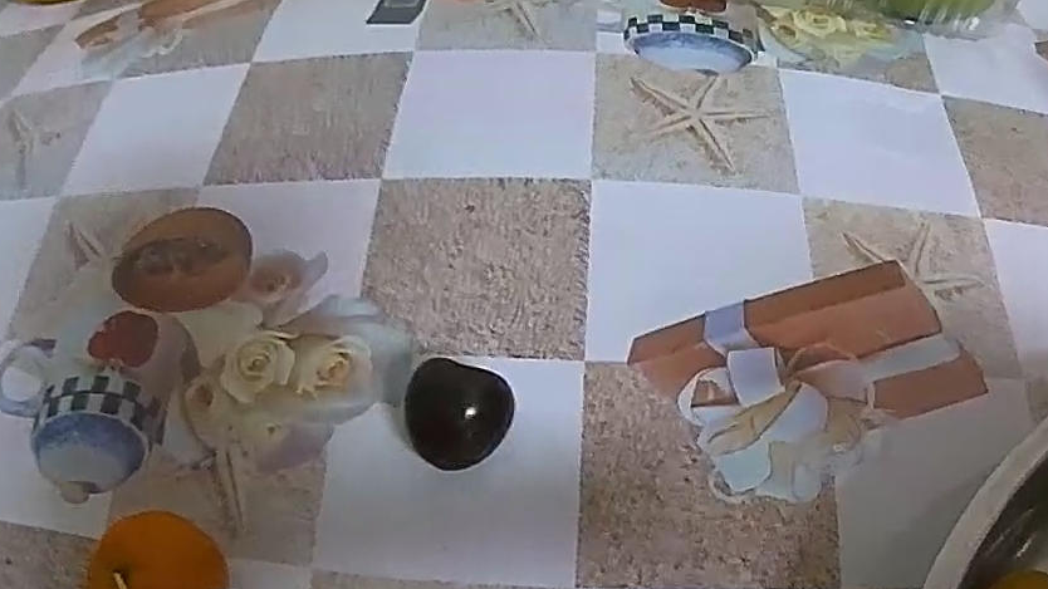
**Suppose the image were accidentally flipped horizontally. Would the orange located at <156, 565> then show up to the right or left of the dark round fruit located at <455, 407>?**
Right

**Of the two ends of the x-interval covering the orange located at <156, 565> and the dark round fruit located at <455, 407>, which, left or right, is set by the dark round fruit located at <455, 407>?**
Right

